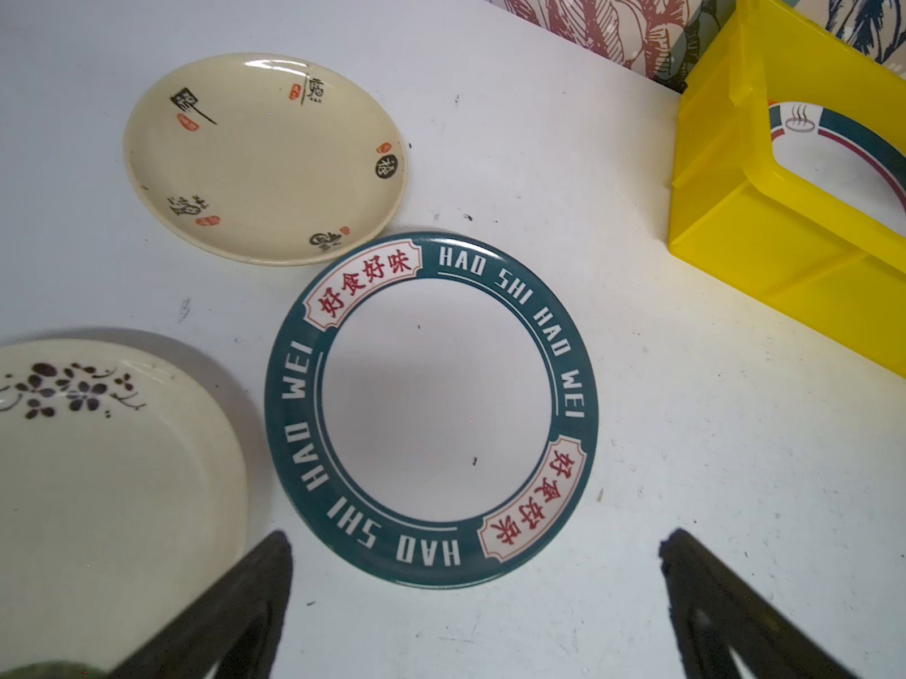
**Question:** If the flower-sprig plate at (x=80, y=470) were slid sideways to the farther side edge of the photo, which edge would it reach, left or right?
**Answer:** right

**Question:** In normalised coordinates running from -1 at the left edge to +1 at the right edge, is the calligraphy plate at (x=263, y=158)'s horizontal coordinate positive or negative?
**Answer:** negative

